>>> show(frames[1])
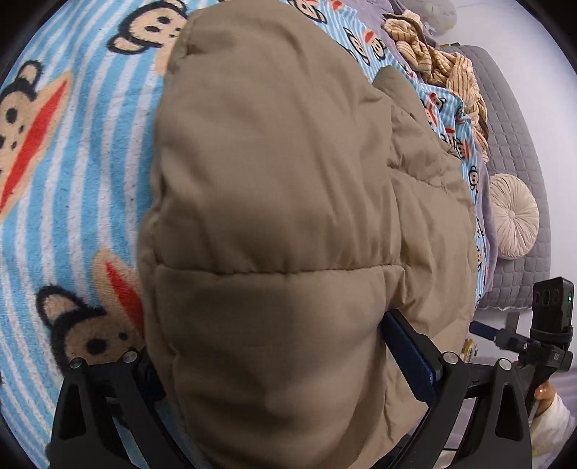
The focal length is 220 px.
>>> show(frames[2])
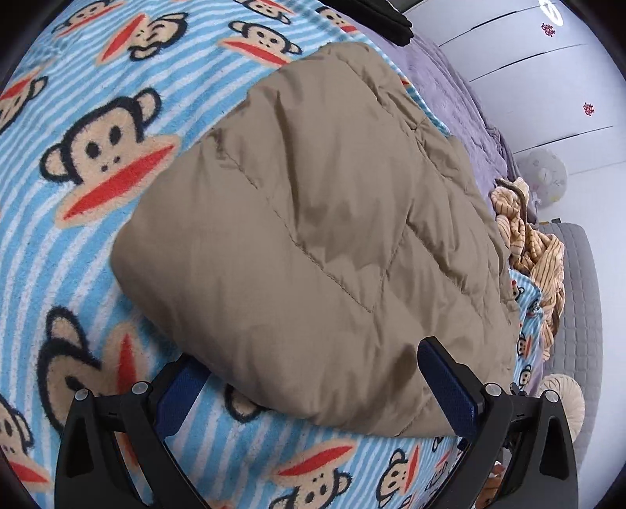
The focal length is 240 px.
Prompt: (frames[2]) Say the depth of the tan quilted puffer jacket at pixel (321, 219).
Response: It's roughly 0.093 metres from the lens.

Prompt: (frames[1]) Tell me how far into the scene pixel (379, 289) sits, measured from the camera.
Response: 0.082 metres.

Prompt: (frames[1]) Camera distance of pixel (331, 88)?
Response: Looks like 0.072 metres.

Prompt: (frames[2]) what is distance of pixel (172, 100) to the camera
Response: 0.100 metres.

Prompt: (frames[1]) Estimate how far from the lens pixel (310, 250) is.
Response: It's 0.063 metres away.

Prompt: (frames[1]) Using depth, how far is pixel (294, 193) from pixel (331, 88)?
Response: ~0.053 metres

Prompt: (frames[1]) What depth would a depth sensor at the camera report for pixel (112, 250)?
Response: It's about 0.069 metres away.

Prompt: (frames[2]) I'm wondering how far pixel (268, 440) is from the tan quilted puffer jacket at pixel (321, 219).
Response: I get 0.123 metres.

